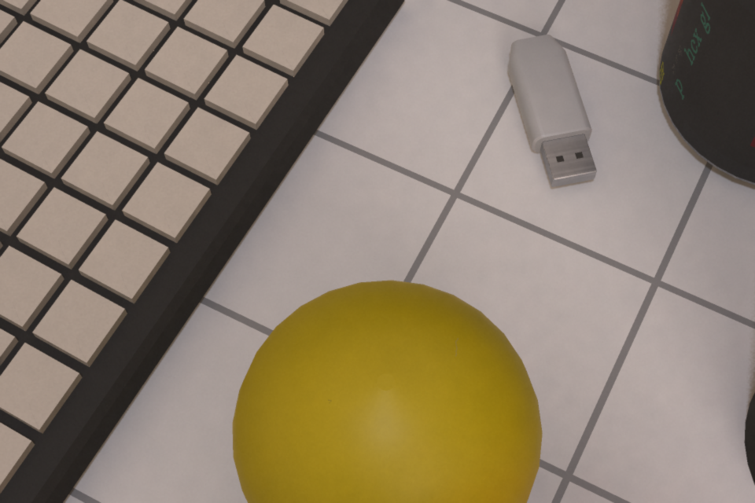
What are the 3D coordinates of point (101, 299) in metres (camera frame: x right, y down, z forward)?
(-0.067, 0.012, 0.299)

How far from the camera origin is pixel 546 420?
30.2 cm

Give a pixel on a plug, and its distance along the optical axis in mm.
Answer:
(552, 108), 330 mm

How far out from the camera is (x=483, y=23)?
353 millimetres

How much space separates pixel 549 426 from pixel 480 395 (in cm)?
6.6

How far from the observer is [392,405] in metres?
0.234

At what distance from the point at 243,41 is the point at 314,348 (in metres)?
0.121

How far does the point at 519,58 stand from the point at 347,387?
0.446 feet

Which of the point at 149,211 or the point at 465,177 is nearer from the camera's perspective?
the point at 149,211

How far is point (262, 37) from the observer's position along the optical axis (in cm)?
33.2

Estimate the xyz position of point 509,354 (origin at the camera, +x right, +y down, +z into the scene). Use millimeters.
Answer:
(27, 21, 254)

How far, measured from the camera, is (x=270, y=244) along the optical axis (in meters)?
0.324

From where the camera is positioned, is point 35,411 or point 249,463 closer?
point 249,463

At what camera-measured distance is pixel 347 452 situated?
23.4 cm

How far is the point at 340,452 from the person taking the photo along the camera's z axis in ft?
0.768

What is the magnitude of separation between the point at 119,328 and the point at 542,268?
0.357ft

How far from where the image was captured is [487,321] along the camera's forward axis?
261 millimetres

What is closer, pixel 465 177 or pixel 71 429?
pixel 71 429
